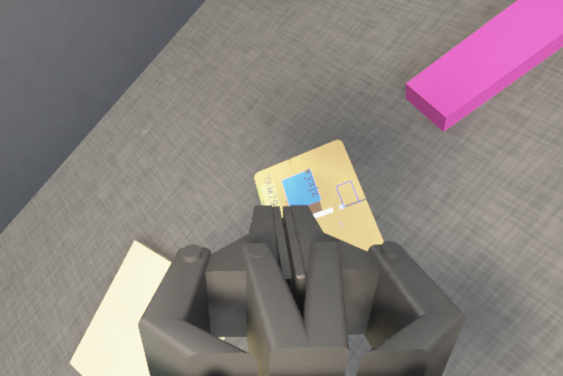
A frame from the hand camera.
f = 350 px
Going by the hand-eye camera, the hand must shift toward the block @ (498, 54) up.
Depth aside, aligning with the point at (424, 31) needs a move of 9.1 cm right and 4.7 cm up.
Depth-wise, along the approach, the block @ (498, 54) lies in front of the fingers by 8.2 cm.
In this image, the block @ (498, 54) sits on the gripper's right.
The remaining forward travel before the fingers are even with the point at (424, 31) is 12.5 cm.
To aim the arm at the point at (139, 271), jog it 7.4 cm left and 7.9 cm down.
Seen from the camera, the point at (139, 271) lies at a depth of 20.7 cm.
